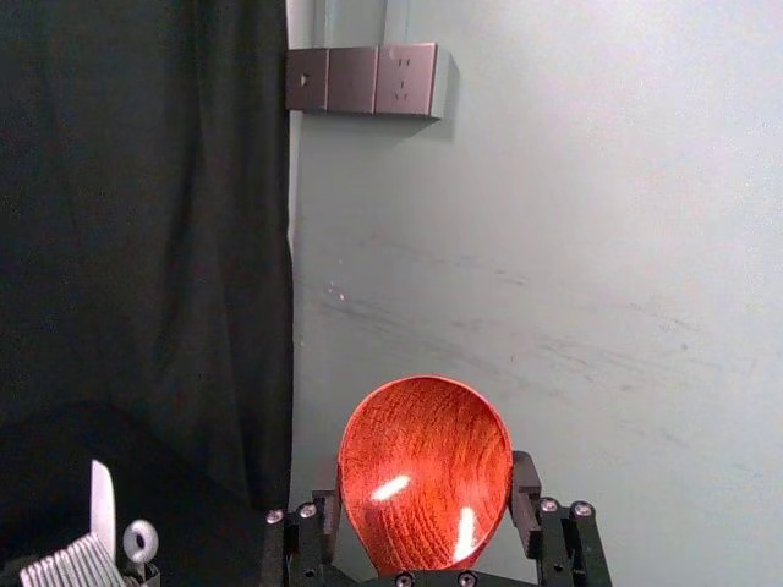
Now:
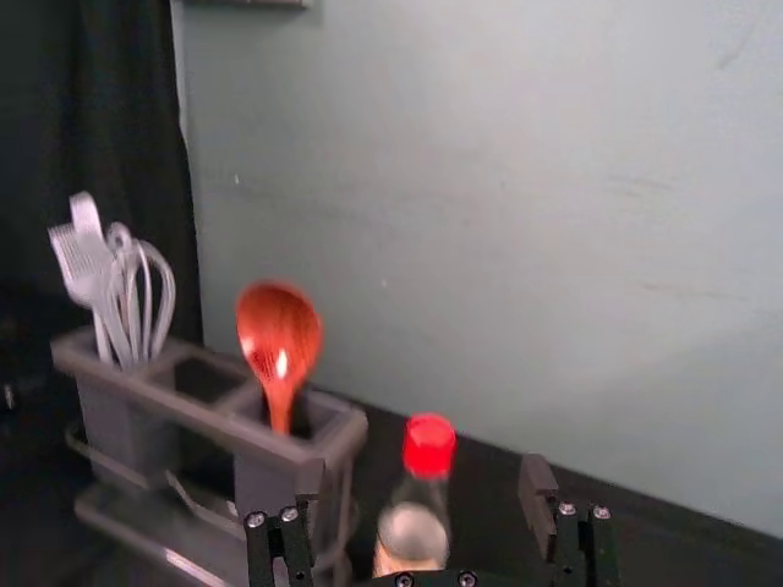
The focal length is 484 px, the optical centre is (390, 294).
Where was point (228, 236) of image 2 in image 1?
[327, 357]
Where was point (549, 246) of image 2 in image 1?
[760, 439]
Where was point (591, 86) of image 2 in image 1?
out of view
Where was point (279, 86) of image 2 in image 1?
[397, 202]
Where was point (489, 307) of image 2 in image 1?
[657, 502]
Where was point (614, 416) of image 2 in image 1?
out of view
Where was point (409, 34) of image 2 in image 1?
[562, 151]
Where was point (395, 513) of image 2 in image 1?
out of view
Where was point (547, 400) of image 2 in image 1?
out of view
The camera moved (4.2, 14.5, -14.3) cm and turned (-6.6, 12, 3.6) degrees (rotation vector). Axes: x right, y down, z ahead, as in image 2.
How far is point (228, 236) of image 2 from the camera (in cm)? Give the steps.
Match in image 1: (327, 357)
Lens distortion: small
With the camera's turn undone = (327, 357) rotated by (6.6, -12, -3.6) degrees = (223, 310)
Parallax in y = 310 - 236 = 74 px
Pixels from centre = 310 - 294 = 16 px
Depth = (focal length * move down - pixels from centre * move ahead) / parallax = (484 * 14.5 - 16 * (-14.3)) / 74 = (7018 - (-228.8)) / 74 = 7246.8 / 74 = 97.9 cm
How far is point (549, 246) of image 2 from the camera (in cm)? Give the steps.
Match in image 1: (760, 439)
Lens distortion: small
With the camera's turn undone = (760, 439) rotated by (6.6, -12, -3.6) degrees = (619, 349)
Parallax in y = 349 - 246 = 103 px
Pixels from centre = 349 - 294 = 55 px
Depth = (focal length * move down - pixels from centre * move ahead) / parallax = (484 * 14.5 - 55 * (-14.3)) / 103 = (7018 - (-786.5)) / 103 = 7804.5 / 103 = 75.8 cm
